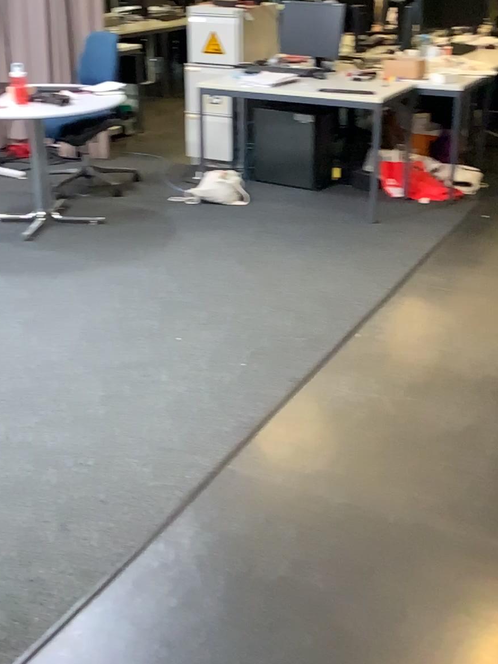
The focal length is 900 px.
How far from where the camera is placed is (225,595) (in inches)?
92.0

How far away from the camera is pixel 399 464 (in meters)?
2.88

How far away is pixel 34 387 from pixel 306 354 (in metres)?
1.04

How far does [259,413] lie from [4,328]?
4.17 feet

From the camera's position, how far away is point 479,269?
441cm

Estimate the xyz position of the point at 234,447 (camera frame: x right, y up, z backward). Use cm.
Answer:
(-5, -37, -297)

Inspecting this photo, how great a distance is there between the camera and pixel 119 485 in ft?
9.09

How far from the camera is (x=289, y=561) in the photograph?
2460mm

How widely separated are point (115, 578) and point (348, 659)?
2.07 feet

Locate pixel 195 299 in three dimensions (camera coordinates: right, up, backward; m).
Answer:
(-0.24, 0.15, -4.10)

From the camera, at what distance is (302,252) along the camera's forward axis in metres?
4.65

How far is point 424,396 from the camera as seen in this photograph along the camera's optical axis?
327 cm

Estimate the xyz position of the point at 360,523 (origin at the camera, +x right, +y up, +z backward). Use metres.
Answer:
(0.32, -0.54, -2.61)

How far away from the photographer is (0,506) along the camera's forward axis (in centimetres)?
267

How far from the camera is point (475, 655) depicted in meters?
2.15
